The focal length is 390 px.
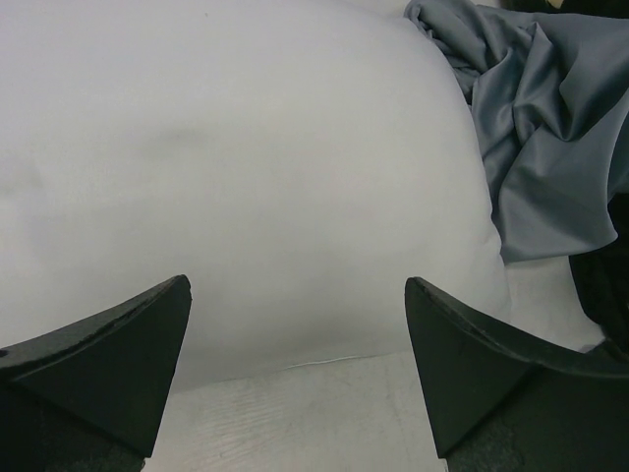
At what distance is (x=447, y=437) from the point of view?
10.3cm

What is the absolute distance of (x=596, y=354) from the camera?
47.9cm

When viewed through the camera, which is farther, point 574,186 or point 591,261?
point 591,261

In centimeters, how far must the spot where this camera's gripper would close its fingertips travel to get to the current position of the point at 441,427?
6.9

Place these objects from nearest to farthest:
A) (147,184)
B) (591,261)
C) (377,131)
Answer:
(147,184) → (377,131) → (591,261)

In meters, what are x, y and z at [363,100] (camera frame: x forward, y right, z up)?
(0.227, 0.030, 0.082)

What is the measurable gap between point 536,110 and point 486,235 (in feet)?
0.758

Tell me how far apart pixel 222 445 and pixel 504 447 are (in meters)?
0.328

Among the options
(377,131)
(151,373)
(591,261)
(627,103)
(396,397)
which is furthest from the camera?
(591,261)

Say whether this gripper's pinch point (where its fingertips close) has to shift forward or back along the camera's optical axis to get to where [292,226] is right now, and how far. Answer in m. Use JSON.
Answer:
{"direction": "forward", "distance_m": 0.061}

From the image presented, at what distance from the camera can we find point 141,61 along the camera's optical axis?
19.0 centimetres

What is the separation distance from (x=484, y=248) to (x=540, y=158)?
0.629 ft

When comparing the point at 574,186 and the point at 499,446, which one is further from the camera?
the point at 574,186

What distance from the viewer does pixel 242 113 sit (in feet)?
0.653

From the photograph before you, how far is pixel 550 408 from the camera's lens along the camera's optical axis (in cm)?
5.9

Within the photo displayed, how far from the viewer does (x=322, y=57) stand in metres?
0.223

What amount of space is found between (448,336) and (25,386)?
0.093m

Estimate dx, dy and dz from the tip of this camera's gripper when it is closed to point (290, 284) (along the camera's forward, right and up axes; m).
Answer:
(0.070, -0.008, -0.008)

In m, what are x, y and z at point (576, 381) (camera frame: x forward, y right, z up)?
(0.054, 0.037, -0.020)

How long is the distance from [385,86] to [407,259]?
10.7 centimetres

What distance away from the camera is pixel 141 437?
0.352 ft

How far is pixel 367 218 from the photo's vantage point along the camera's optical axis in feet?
0.738

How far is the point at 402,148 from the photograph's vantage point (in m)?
0.234

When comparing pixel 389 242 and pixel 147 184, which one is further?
pixel 389 242

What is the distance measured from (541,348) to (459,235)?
0.185 meters

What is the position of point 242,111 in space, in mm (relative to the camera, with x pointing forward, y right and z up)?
(199, -36, 66)

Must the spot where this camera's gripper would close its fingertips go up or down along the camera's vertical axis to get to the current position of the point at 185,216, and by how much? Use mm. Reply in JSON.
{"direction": "up", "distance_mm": 29}
